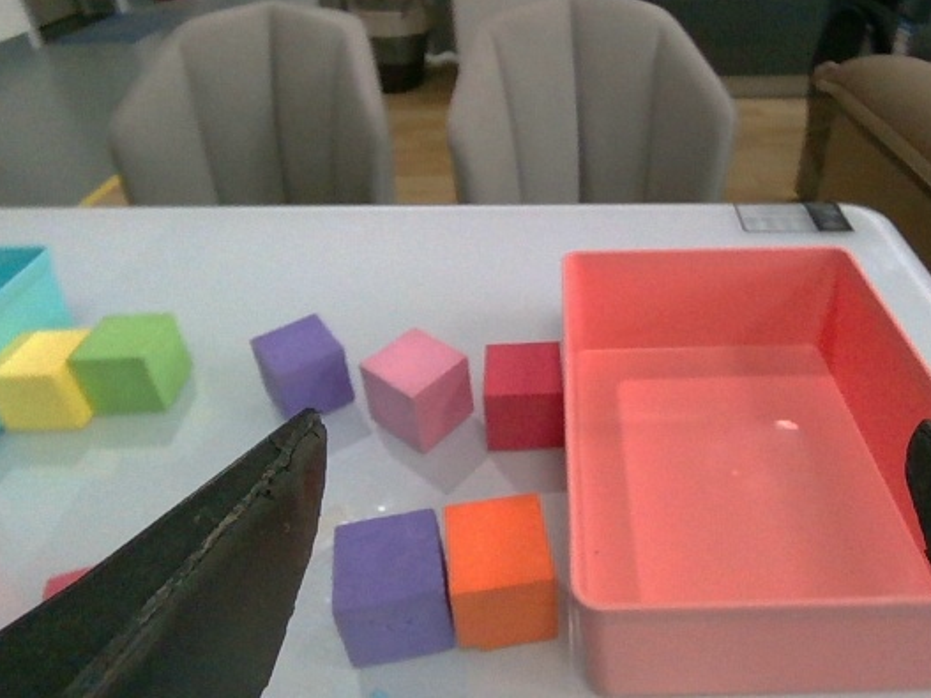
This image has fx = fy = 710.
> Shift needed to aim at the orange cube located at [500, 566], excluding any forward motion?
1.7 inches left; 10.7 inches down
> Is the gripper going to be short of the orange cube located at [500, 566] even after moving 12 inches in the direction it points?
No
